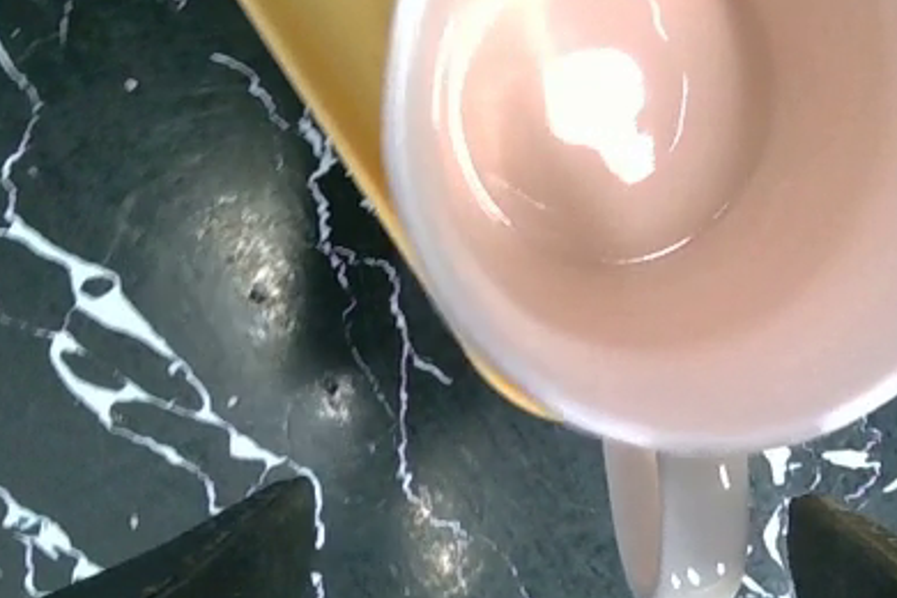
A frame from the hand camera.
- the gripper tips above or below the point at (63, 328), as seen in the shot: below
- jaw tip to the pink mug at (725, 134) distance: 10 centimetres
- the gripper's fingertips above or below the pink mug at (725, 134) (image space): below
